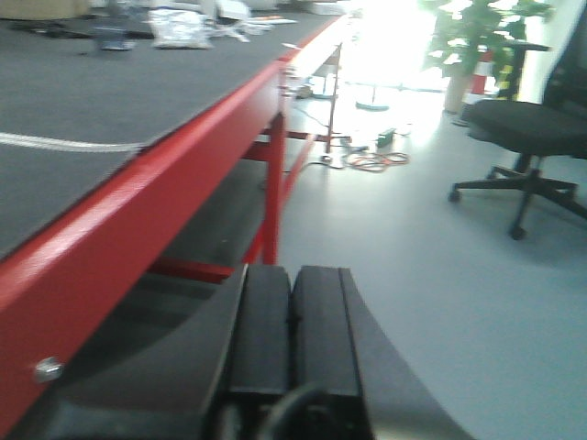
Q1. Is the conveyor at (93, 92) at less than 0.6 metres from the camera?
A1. Nope

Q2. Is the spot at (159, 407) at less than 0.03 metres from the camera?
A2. Nope

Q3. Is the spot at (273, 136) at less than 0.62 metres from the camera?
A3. Nope

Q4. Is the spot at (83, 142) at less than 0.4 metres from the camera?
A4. Nope

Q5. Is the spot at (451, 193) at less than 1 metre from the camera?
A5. Nope

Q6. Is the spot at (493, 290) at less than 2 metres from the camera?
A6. Yep

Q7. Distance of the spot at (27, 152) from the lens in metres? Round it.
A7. 0.47 metres

